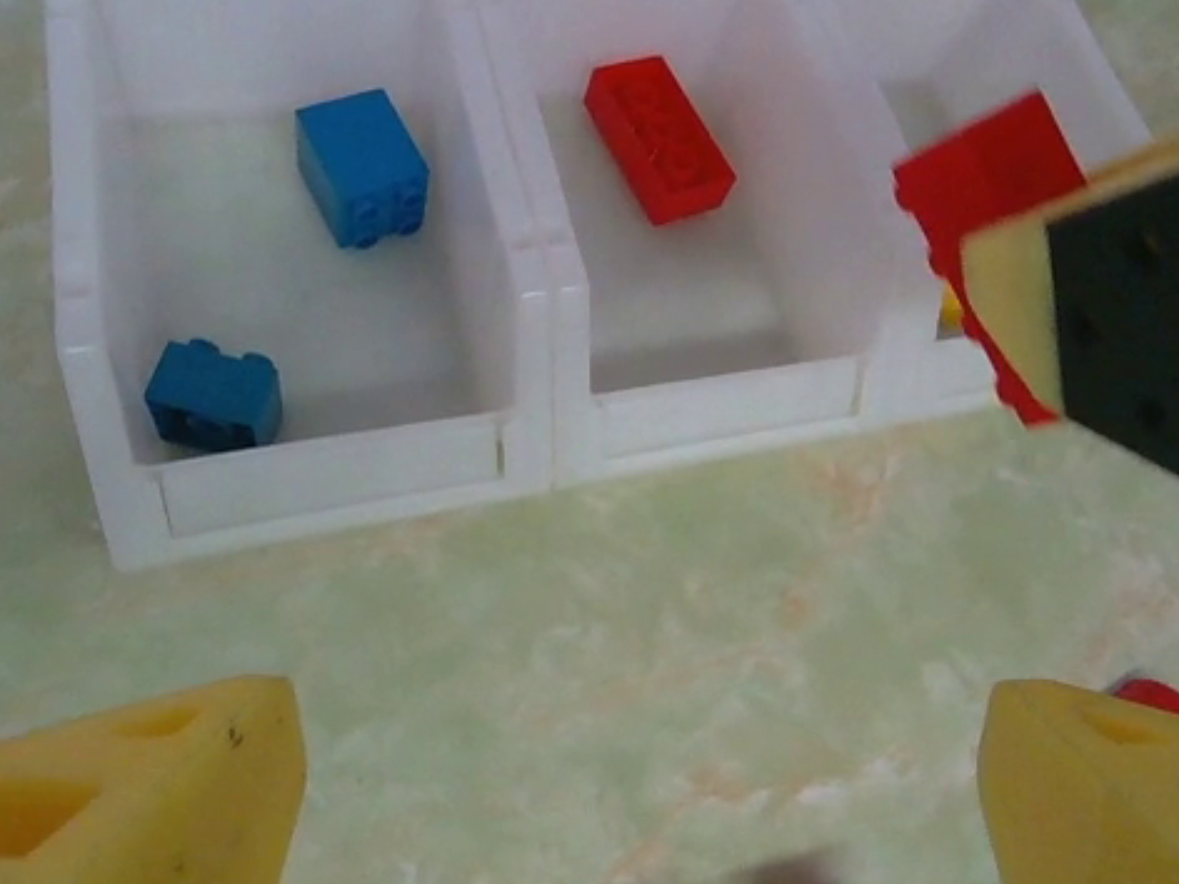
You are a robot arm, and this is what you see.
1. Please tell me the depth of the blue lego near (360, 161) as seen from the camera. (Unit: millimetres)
Around 324 millimetres.
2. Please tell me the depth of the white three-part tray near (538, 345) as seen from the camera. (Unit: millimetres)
Around 274 millimetres.
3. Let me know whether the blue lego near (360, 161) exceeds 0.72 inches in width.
yep
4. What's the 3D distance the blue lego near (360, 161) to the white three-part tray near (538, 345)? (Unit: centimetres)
Looks like 10.2 centimetres.
